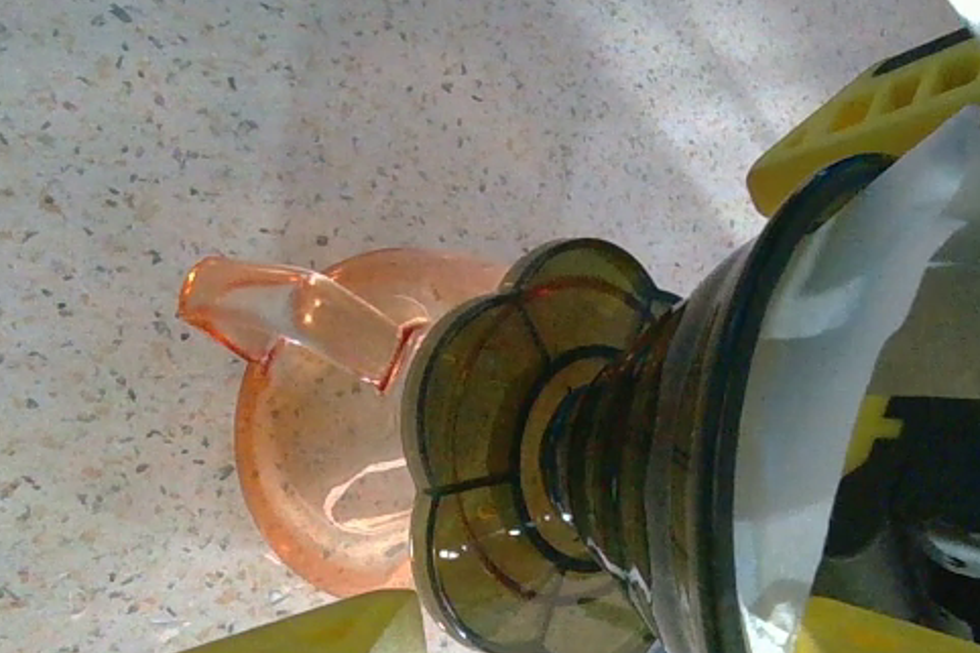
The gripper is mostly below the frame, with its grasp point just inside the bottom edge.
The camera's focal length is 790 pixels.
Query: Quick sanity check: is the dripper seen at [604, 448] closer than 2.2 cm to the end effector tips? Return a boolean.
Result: false
